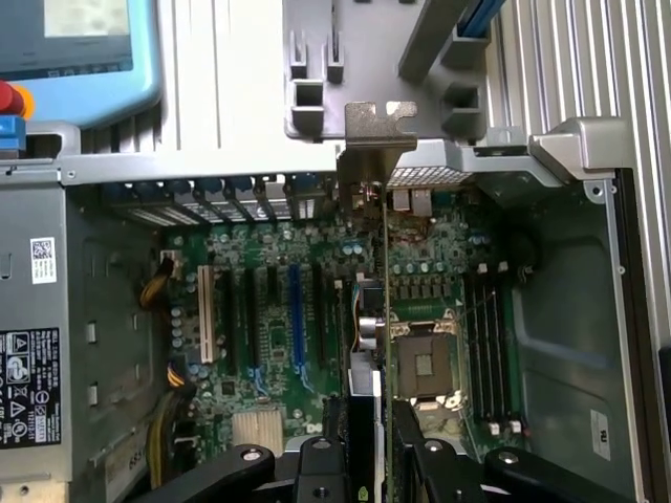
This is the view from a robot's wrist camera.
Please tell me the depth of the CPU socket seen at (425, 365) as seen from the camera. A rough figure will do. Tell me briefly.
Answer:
About 0.39m.
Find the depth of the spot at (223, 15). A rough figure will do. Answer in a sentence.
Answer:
It's about 0.42m away.
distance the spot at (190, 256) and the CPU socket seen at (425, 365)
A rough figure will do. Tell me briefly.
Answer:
Approximately 0.24m.
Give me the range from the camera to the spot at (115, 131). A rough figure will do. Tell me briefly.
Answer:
0.40m, roughly.
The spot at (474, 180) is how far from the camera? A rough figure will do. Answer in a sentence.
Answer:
It's roughly 0.35m from the lens.
